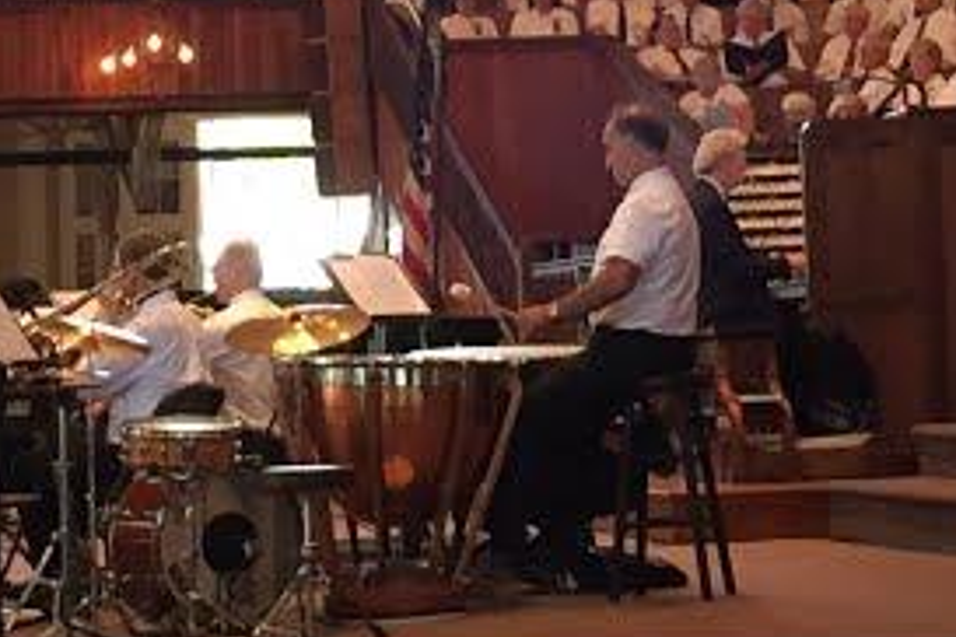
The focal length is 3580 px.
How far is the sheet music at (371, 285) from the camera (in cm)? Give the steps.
Edges: (325, 262), (431, 311)
Actual size ~ 33.2 cm
Size in the image = sqrt((431 - 325)**2 + (311 - 262)**2) = 117 px
Depth = focal length * actual size / size in the image = 3580 * 33.2 / 117 = 1015.9 cm
